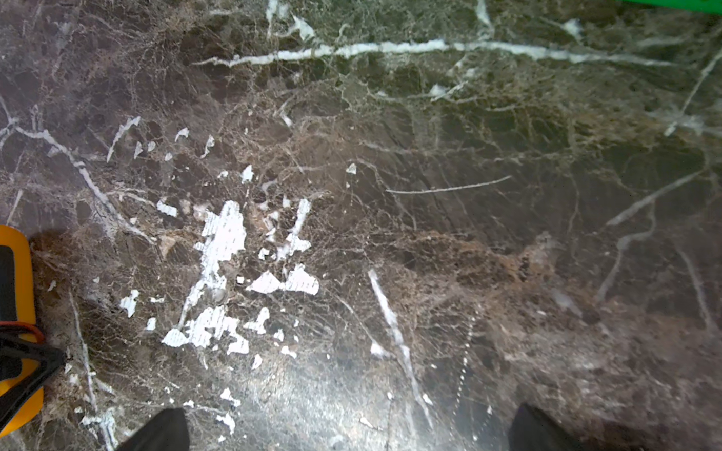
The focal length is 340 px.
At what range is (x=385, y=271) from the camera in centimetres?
19.9

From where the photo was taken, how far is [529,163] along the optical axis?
0.605ft

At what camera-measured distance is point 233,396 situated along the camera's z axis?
0.216m

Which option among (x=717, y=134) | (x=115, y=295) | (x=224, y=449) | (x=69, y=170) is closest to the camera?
(x=717, y=134)

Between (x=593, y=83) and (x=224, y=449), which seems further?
(x=224, y=449)

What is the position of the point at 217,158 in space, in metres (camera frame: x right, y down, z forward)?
(-0.098, -0.043, 0.232)

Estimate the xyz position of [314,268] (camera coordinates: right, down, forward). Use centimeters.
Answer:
(-2.9, 2.5, 20.9)

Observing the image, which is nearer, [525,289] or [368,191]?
[525,289]

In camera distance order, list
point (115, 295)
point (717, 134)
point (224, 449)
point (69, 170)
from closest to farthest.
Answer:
point (717, 134) → point (224, 449) → point (115, 295) → point (69, 170)

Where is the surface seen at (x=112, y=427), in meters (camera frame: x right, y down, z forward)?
(-0.179, 0.136, 0.238)

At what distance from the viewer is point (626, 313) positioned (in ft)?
0.554

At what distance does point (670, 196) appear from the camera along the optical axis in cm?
16.8

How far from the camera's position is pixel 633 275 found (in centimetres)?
16.9

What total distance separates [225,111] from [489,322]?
20.6cm

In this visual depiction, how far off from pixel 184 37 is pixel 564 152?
25.8cm

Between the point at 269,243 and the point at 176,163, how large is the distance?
0.302ft

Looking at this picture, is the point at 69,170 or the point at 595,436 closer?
the point at 595,436

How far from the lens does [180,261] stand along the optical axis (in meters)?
0.234

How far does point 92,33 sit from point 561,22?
335 millimetres

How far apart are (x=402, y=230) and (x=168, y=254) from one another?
0.164 metres

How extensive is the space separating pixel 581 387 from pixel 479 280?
66mm

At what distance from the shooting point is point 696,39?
17.1cm

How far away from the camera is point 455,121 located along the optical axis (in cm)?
19.6
